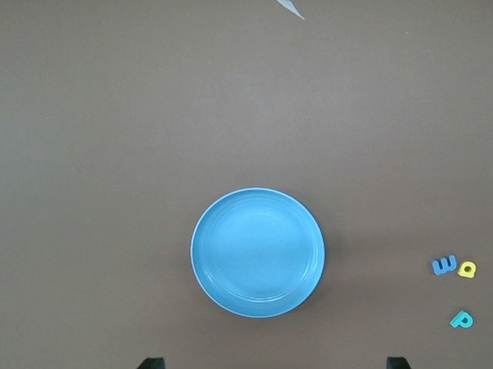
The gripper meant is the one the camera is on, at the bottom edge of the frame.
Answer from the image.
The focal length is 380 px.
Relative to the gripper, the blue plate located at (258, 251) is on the left.
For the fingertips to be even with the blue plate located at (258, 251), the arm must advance 411 mm.
